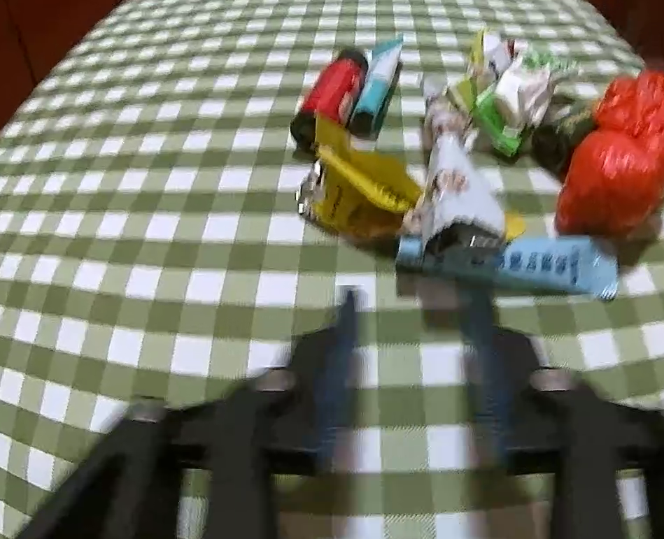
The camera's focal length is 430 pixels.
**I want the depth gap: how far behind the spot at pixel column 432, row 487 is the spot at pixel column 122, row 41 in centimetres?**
18.7 centimeters.

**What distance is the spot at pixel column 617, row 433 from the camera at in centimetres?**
6.0 centimeters.

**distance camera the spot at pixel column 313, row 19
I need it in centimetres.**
29.1 centimeters.

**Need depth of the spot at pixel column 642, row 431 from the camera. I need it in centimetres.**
6.0 centimeters.

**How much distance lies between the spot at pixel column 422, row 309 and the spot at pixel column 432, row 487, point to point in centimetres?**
6.2 centimeters.

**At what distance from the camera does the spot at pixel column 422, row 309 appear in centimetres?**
14.9 centimeters.

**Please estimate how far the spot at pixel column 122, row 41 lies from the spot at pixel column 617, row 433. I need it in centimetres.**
39.9 centimeters.

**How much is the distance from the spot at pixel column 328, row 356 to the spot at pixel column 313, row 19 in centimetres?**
28.8 centimeters.

